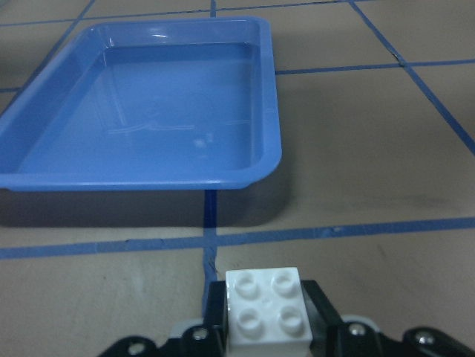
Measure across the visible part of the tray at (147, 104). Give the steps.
Actual span ≈ 26.3 cm
Edge pixels: (9, 107), (276, 102)
Apparent span = √((276 - 9)² + (107 - 102)²) = 267 px
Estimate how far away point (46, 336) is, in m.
0.21
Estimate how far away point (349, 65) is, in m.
0.44
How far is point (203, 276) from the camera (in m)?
0.24
